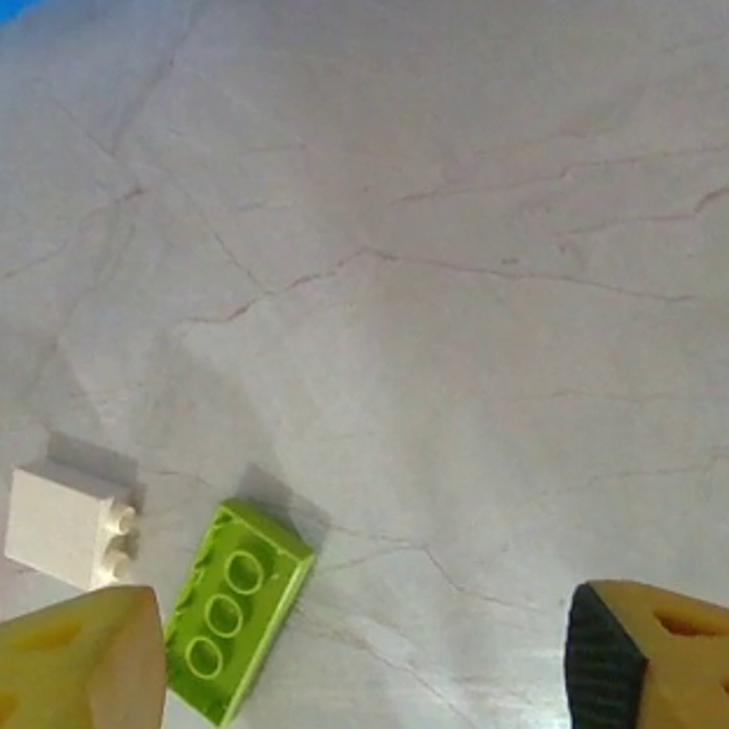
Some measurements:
[request] What does the green brick at (237,608) measure lengthwise? Reply in plain English.
[reply] It's about 6.6 cm long.
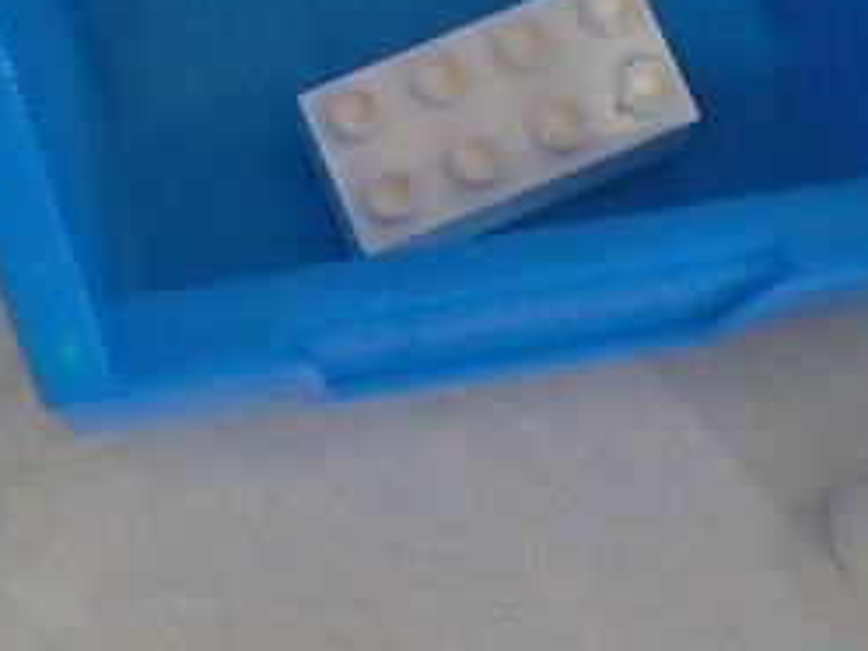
[request] What does the white brick at (502,103) measure lengthwise? Reply in plain English.
[reply] It's about 6.4 cm long.
